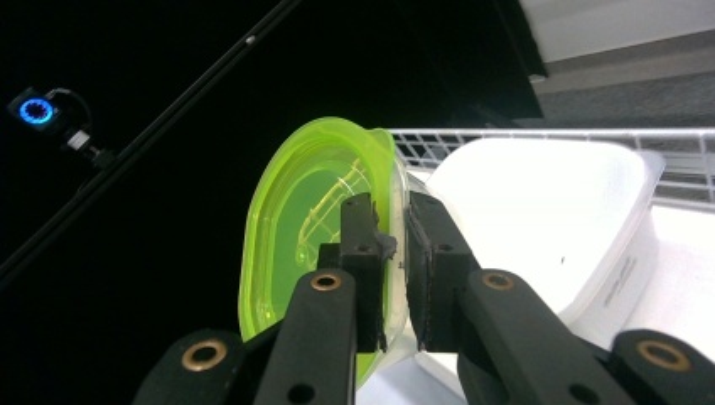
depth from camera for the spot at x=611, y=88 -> 59.4 in.
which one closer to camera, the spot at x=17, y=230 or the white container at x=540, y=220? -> The white container at x=540, y=220.
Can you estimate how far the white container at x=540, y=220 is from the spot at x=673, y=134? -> 3.1 in.
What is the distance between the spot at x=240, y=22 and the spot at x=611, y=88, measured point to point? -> 57.7 in.
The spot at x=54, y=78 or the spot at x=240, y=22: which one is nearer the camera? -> The spot at x=54, y=78.
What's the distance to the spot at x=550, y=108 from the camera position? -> 65.7 in.
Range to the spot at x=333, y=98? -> 48.9 in.
